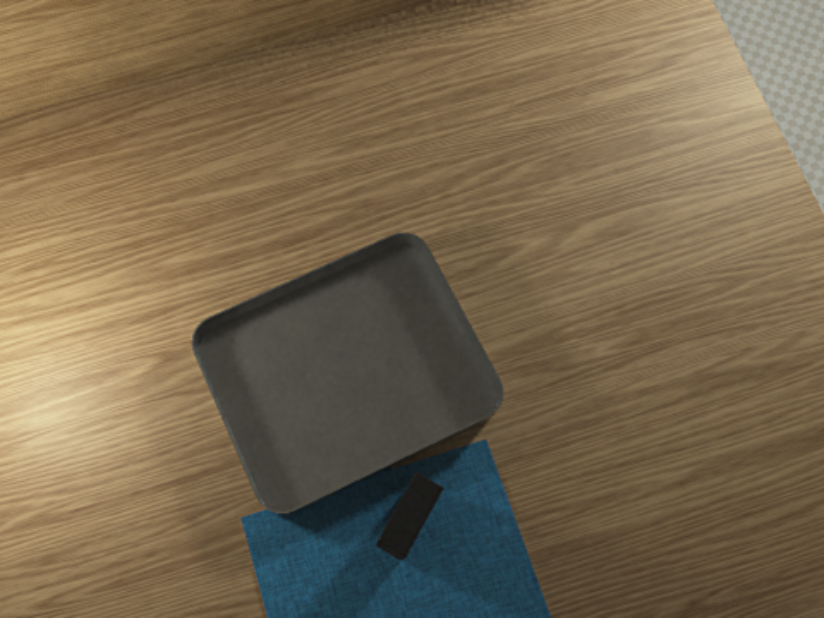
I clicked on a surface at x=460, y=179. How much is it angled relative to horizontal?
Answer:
0 deg.
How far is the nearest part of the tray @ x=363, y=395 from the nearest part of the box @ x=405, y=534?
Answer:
3.0 cm.
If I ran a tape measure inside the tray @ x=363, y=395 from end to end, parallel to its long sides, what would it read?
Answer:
33.7 cm.
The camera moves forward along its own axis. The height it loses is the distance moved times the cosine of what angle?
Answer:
18 deg.
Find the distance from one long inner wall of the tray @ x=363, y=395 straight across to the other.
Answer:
27.1 cm.
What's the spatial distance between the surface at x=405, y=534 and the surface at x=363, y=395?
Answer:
23.5 cm.
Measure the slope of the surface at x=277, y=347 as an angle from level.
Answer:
0 deg.
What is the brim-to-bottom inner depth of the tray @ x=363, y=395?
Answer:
4.1 cm.
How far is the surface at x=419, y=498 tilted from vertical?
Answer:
90 deg.
